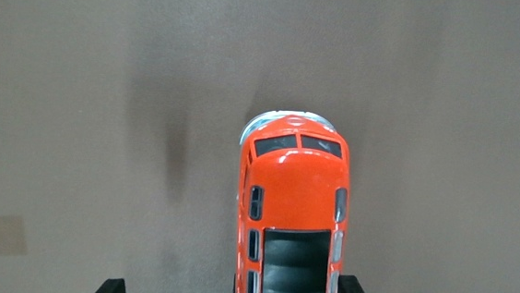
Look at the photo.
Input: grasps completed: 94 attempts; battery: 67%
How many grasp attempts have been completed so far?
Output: 94 attempts
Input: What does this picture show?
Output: It shows a top-down view of a shiny orange-red toy vehicle with dark windows, resting on a grey-brown surface with black gripper tips at the bottom edge.
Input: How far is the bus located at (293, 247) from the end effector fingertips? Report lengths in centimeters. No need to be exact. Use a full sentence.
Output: Measured from the fingertips, the bus located at (293, 247) is 4 cm away.
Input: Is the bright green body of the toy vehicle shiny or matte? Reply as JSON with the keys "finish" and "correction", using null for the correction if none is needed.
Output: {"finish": "shiny", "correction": "The toy vehicle's body is orange-red, not bright green."}
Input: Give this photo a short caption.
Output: An orange-red toy vehicle seen from above on a plain grey surface.
